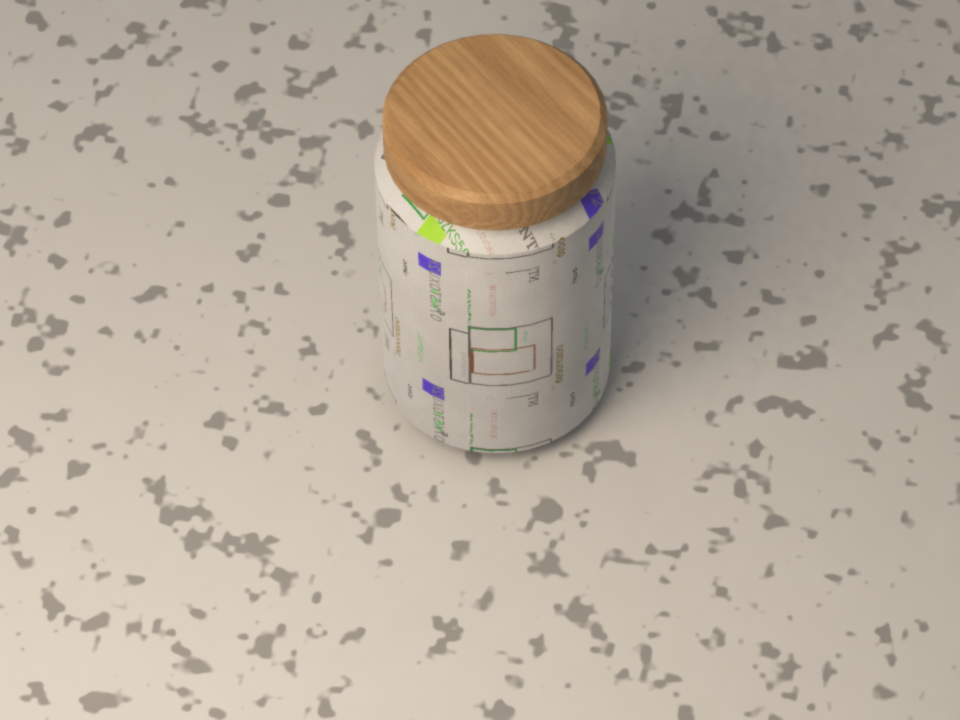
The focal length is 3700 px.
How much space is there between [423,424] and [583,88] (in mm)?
121

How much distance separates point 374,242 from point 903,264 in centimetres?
16.0

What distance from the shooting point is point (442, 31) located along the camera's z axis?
1177 mm

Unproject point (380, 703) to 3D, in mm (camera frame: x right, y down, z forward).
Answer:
(-28, 95, 1024)

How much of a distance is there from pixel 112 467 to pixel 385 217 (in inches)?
4.83

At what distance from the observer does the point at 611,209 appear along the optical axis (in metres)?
1.019

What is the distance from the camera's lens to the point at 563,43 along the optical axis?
117.3 cm

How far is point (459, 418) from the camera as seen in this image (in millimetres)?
1058

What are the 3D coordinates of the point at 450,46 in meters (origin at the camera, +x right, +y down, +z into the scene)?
(-0.008, -0.086, 1.015)

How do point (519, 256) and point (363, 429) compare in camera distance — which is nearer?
point (519, 256)

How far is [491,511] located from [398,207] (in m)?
0.106

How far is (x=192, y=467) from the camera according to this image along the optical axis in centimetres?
107.4

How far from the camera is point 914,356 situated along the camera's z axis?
1096 mm

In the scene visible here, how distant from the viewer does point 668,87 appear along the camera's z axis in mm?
1161

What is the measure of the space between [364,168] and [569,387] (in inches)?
4.93

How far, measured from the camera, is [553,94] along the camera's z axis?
3.295ft

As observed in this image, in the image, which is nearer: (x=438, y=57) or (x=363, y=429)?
(x=438, y=57)

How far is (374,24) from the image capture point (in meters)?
1.179

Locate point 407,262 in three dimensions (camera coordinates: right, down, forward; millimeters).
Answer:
(-20, -27, 1016)
